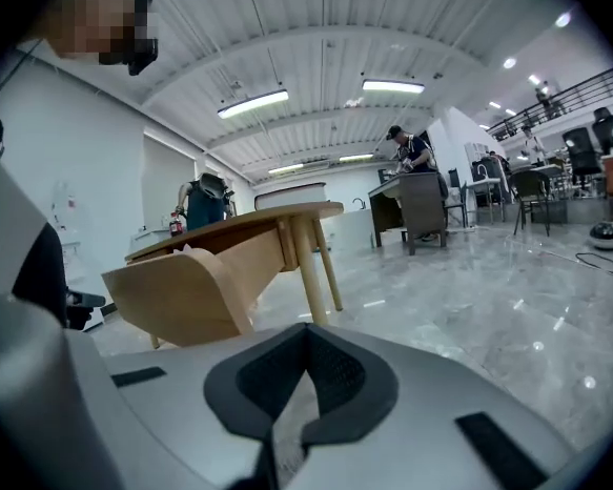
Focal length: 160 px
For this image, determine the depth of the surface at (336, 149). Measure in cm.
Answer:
467.3cm
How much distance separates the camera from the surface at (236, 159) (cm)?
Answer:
435.7cm
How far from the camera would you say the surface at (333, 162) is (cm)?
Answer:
496.0cm
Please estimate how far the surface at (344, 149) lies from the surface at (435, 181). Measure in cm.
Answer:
418.2cm
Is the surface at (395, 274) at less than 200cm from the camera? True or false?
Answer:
true
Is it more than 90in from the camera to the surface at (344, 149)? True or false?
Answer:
true
